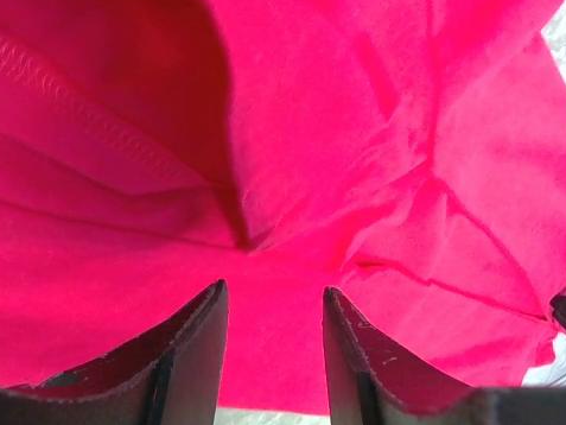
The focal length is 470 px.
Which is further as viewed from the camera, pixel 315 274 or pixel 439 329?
pixel 439 329

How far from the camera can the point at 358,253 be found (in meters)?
0.24

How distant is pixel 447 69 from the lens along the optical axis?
0.19 metres

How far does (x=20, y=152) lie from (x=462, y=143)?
185mm

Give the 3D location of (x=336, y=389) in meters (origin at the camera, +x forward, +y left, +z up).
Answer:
(0.102, -0.012, -0.040)

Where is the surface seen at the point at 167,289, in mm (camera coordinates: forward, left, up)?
(180, 45, -30)

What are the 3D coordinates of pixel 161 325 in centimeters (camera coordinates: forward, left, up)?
(10.4, 2.7, -2.6)

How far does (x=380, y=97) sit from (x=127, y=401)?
13.5 cm

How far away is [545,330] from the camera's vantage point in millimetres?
475

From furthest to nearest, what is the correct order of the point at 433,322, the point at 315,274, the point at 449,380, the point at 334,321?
the point at 433,322 > the point at 315,274 > the point at 334,321 > the point at 449,380

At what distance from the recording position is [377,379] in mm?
75

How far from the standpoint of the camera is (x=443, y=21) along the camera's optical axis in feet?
0.60

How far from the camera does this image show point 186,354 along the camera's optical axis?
9.3cm

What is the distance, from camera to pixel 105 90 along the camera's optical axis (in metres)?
0.13

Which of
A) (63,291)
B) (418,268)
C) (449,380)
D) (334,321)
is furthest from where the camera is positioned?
(418,268)

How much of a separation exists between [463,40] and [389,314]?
0.515 ft

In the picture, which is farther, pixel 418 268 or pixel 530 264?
pixel 530 264

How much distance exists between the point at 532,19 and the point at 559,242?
0.846 ft

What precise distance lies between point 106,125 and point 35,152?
21 mm

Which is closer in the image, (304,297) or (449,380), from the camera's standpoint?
(449,380)

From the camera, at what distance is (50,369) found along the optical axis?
0.540 ft

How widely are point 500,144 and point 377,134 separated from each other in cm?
11.4

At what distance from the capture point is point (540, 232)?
35.4 cm
